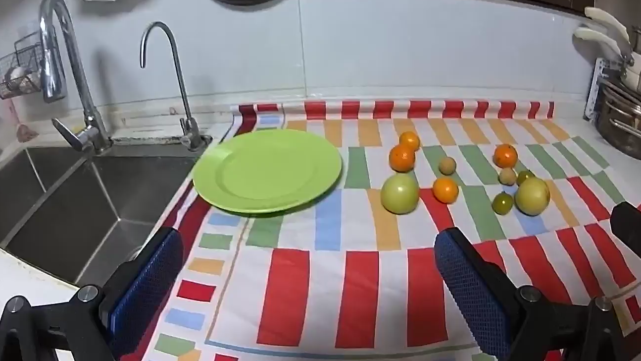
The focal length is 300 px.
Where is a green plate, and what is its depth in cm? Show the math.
Pixel: (264, 171)
Endpoints: (194, 187), (339, 155)
Size in pixels = √((339 − 194)² + (187 − 155)²) = 148 px
True size ≈ 21.5 cm
Distance = focal length × true size / size in pixels = 300 × 21.5 / 148 = 43.6 cm
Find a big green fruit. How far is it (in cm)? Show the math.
Pixel: (401, 189)
Endpoints: (380, 193), (419, 193)
Size in pixels = 419 − 380 = 39 px
True size ≈ 4.7 cm
Distance = focal length × true size / size in pixels = 300 × 4.7 / 39 = 36.2 cm
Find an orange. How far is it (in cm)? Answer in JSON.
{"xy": [401, 155], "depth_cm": 41.8}
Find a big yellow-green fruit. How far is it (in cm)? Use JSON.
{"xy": [533, 196], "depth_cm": 30.1}
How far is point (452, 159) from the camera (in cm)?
41.3
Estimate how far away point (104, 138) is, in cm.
59.6
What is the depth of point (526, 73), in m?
0.530
